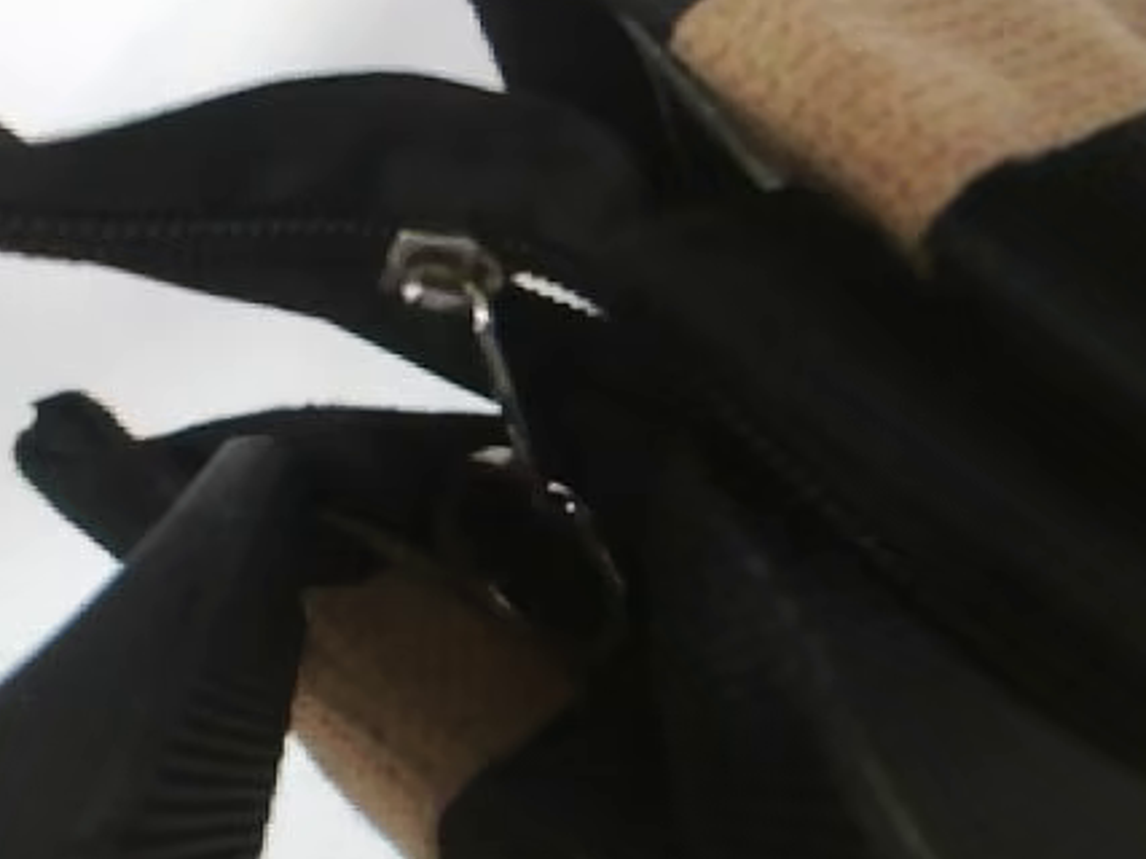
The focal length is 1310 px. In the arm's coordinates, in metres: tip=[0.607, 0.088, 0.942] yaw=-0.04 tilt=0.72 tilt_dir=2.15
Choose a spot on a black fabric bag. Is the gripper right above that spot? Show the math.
Black fabric bag: pixel (919, 484)
Spot straight below the gripper: (481, 549)
Error right in the image ≈ 0.041 m
Error up in the image ≈ 0.007 m
Image right, in the arm's axes = (cos(yaw), sin(yaw)) = (cos(-0.04), sin(-0.04)) = (0.999, -0.040)
Image up, in the arm's axes = (-sin(yaw), cos(yaw)) = (0.040, 0.999)
Move = error right * image right + error up * image up = 0.041 * (0.999, -0.040) + 0.007 * (0.040, 0.999) = (0.041, 0.005) m
Target = tip + move = (0.607, 0.088) + (0.041, 0.005) = (0.648, 0.093) m
Distance to move = sqrt(0.041^2 + 0.005^2) = 0.041 m
Lined up (within 0.02 m)? 0.041 >= 0.02, so no
